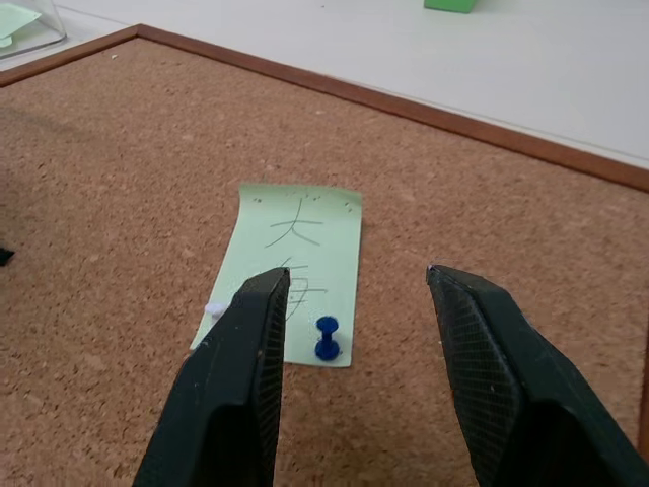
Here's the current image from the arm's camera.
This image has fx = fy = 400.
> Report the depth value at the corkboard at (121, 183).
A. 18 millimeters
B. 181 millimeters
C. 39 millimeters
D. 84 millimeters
B. 181 millimeters
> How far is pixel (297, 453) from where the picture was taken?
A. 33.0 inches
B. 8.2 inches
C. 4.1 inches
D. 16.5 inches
C. 4.1 inches
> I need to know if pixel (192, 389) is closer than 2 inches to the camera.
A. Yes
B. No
B. No
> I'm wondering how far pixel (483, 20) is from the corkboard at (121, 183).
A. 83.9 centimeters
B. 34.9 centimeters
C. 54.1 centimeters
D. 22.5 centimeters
B. 34.9 centimeters
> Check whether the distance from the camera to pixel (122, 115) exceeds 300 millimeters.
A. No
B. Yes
A. No
